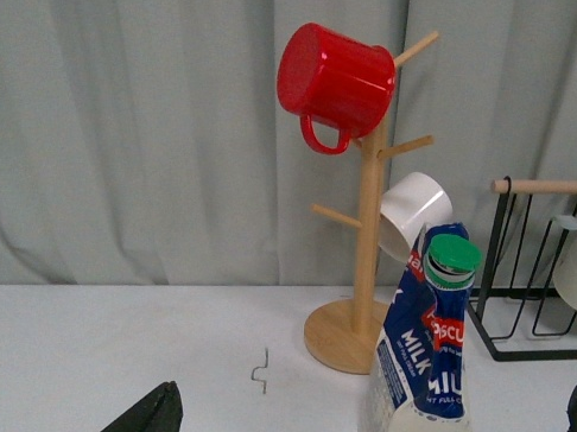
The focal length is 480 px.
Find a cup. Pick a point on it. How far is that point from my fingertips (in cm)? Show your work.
Where the fingertips would meet: at (364, 387), depth ≈ 10.2 cm
Cup: at (335, 83), depth ≈ 34.3 cm
Ahead = object depth − fingertip depth = 34.3 − 10.2 = 24.1 cm
Right of the fingertips ≈ 0.0 cm
Down from the fingertips ≈ -16.9 cm
Total distance = √(ahead² + right² + down²) = √(24.1² + 0.0² + (-16.9)²) = 29.4 cm
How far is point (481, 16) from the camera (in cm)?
43.0
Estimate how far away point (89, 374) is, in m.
0.479
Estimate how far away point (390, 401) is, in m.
0.324
